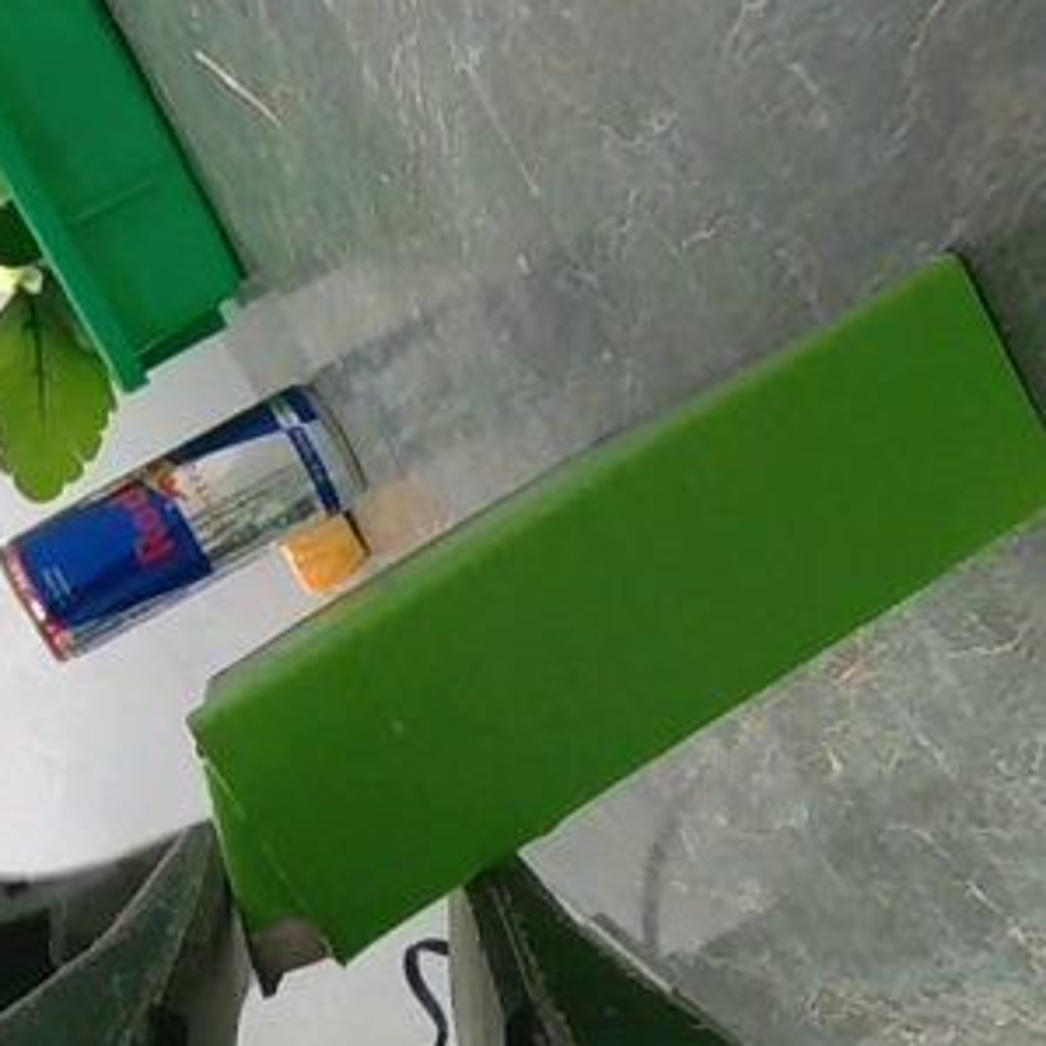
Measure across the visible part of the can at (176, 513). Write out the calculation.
Physical span ≈ 4.8 cm
Edges: (150, 466), (213, 579)
Span in pixels = sqrt((213 - 150)^2 + (579 - 466)^2) = 129 px
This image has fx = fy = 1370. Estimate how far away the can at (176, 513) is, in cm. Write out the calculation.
Depth = focal length * physical span / span in pixels = 1370 * 4.8 / 129 = 51.0 cm
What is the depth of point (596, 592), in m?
0.121
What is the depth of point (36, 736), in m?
0.796
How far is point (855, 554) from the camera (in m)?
0.122
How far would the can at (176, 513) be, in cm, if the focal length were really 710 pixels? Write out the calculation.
Depth = focal length * physical span / span in pixels = 710 * 4.8 / 129 = 26.4 cm
